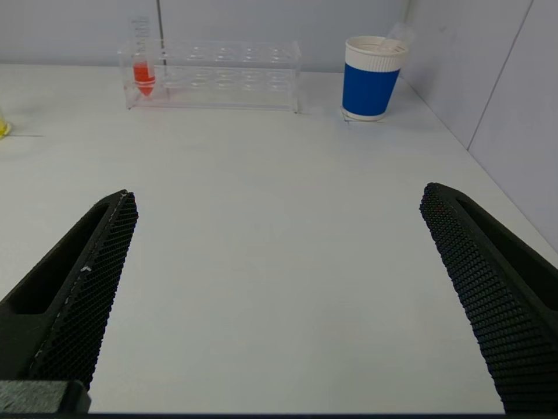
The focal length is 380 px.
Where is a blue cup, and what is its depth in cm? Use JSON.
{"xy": [372, 64], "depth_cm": 45.3}
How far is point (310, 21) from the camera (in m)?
0.626
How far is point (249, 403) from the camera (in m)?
0.212
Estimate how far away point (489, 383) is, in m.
0.224
